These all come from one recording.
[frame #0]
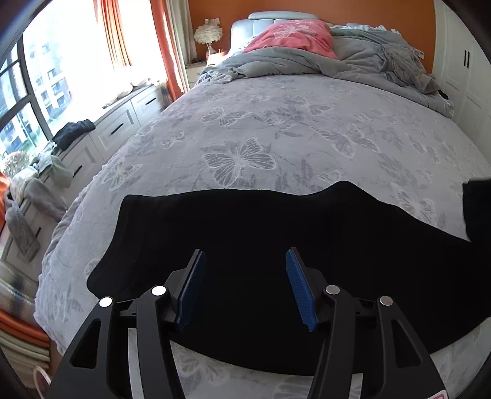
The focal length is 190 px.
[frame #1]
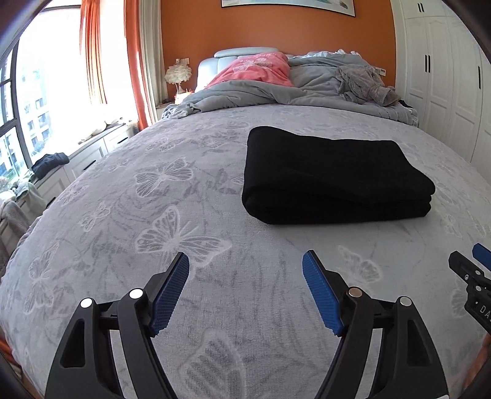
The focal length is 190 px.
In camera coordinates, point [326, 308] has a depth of 0.076 metres.
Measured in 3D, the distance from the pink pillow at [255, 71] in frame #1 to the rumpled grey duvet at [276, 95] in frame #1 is 0.285 metres.
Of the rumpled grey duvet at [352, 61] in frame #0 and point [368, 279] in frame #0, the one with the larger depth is the rumpled grey duvet at [352, 61] in frame #0.
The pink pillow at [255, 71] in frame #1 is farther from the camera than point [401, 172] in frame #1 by 0.783 metres.
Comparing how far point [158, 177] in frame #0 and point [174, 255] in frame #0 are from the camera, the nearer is point [174, 255] in frame #0.
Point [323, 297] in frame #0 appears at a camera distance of 0.073 metres.
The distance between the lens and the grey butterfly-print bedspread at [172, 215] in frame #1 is 0.243 metres.
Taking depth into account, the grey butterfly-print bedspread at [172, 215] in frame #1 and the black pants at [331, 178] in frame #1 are 0.209 metres apart.
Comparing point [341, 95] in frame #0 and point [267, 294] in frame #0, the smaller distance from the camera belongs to point [267, 294] in frame #0.
